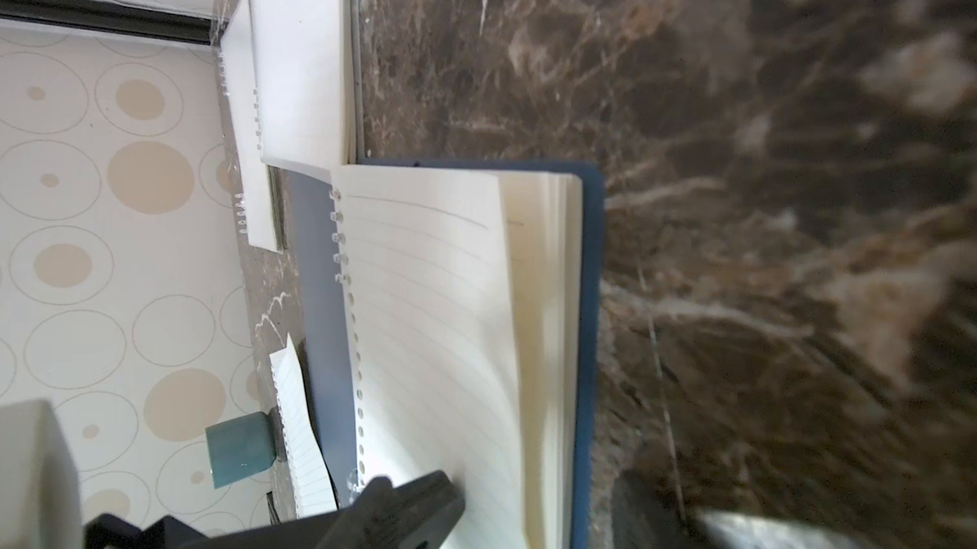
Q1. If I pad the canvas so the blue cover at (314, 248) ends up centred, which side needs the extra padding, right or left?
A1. Left.

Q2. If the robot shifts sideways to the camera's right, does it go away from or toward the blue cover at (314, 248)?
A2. Away from.

